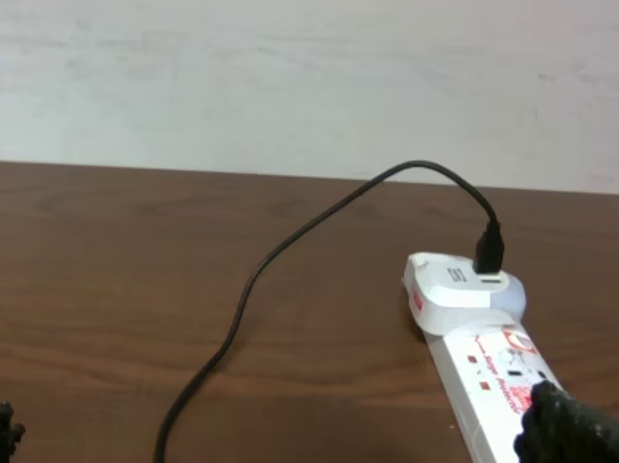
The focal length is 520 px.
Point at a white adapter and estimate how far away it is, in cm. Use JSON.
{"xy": [468, 304], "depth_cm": 33.2}
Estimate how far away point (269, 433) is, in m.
0.30
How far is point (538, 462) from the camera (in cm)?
9.0
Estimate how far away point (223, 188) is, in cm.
58.3
